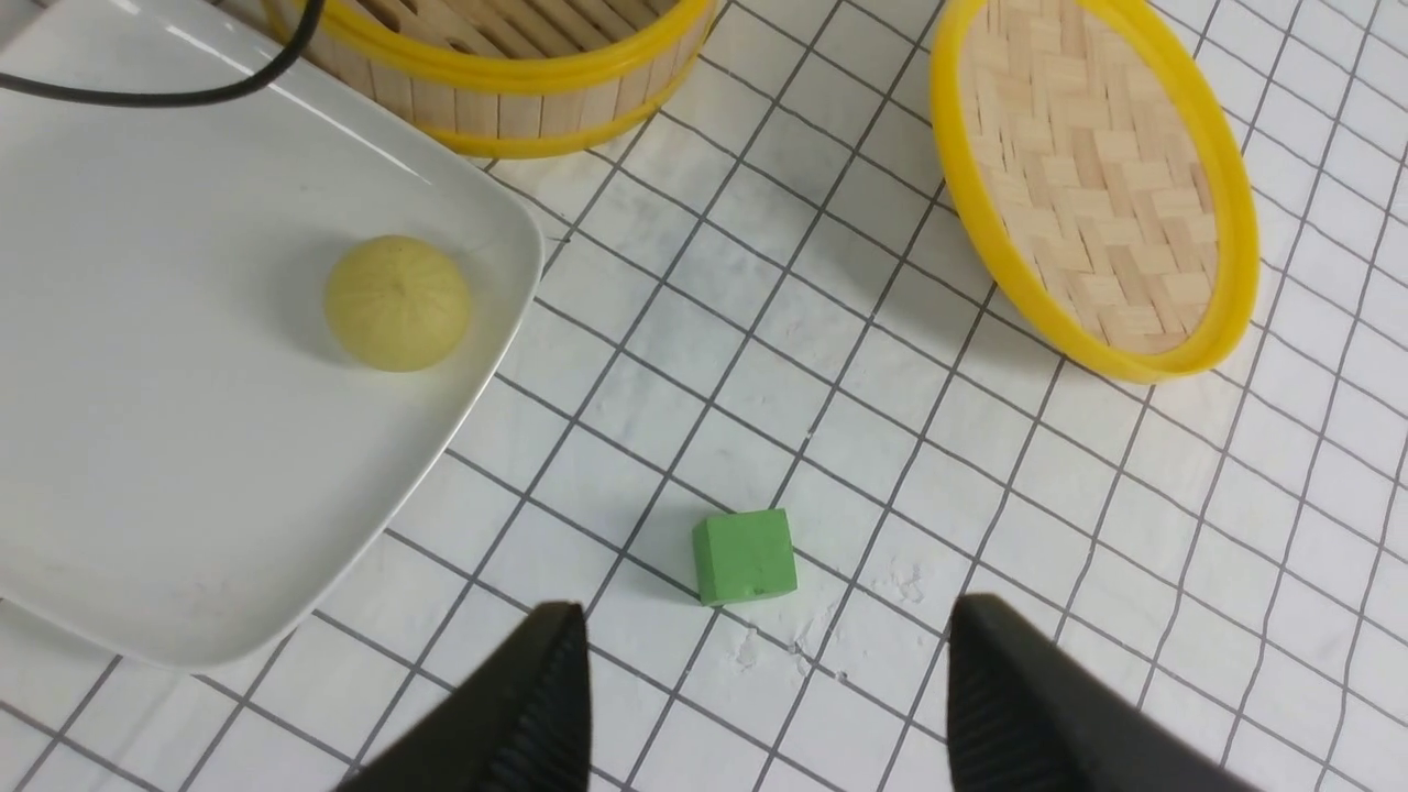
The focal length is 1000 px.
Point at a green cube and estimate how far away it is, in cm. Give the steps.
Location: (745, 564)
Opposite edges: (696, 563), (792, 549)
Size in the image = sqrt((792 - 696)^2 + (563 - 549)^2) = 97 px
True size: about 4.0 cm
Distance = focal length * true size / size in the image = 1000 * 4.0 / 97 = 41.2 cm
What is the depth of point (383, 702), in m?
0.391
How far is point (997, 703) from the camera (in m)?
0.099
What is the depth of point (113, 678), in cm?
37.4
